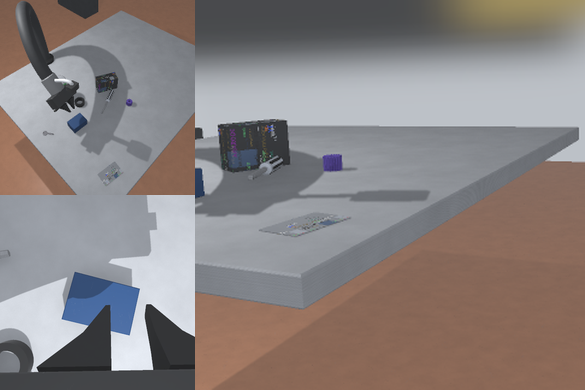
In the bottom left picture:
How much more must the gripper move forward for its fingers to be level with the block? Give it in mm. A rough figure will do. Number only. 70
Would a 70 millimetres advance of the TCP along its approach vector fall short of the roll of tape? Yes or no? no
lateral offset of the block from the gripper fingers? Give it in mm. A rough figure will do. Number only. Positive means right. -24
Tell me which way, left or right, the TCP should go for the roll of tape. left
